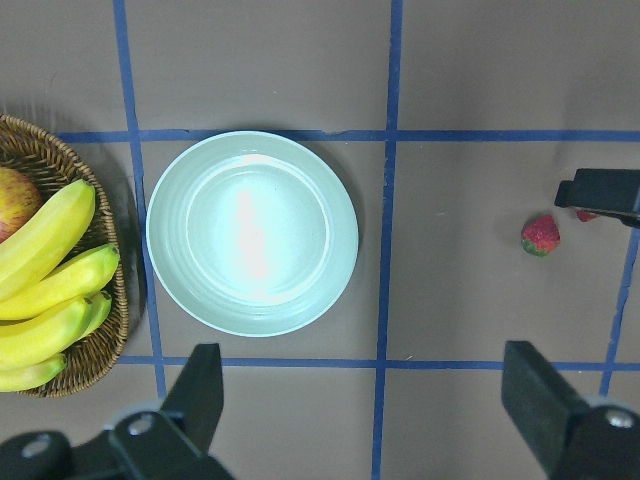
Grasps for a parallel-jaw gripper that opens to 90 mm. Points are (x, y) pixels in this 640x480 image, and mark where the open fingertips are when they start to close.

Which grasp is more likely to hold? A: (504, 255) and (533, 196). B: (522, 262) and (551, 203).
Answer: B

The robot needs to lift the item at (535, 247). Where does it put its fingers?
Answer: [[516, 258], [558, 207]]

